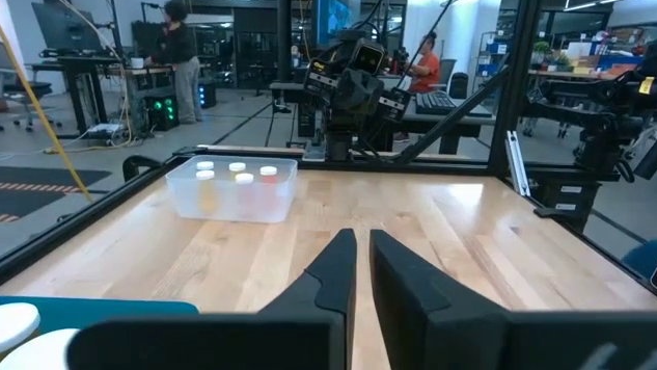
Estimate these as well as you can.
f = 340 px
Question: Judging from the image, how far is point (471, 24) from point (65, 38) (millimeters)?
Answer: Roughly 4436 millimeters in a straight line.

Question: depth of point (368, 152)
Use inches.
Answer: Roughly 31.9 inches.

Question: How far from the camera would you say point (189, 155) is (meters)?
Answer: Maybe 0.767 meters.

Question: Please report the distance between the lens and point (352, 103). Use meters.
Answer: Its depth is about 0.540 meters.

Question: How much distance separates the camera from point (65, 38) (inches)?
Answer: Maybe 142.2 inches.

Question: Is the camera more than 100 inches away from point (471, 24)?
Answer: Yes

